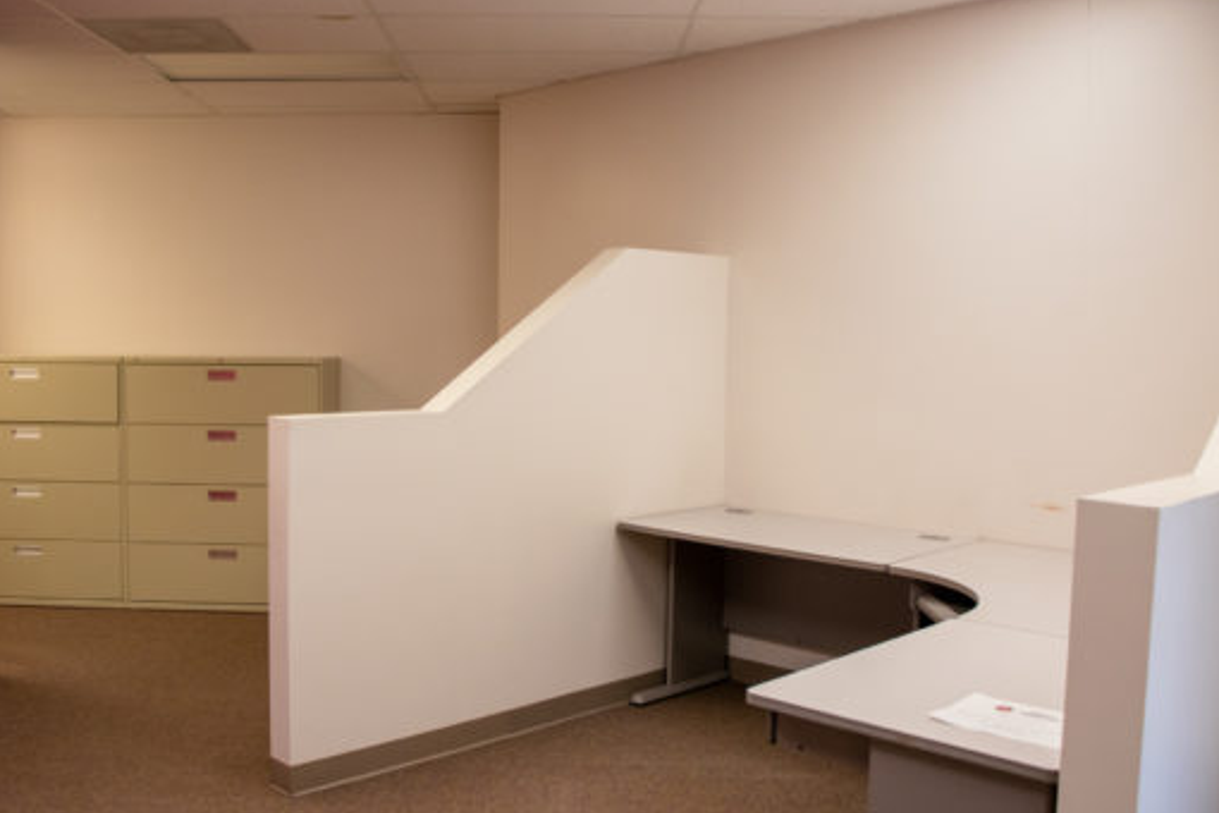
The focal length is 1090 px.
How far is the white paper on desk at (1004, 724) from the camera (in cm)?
183.9
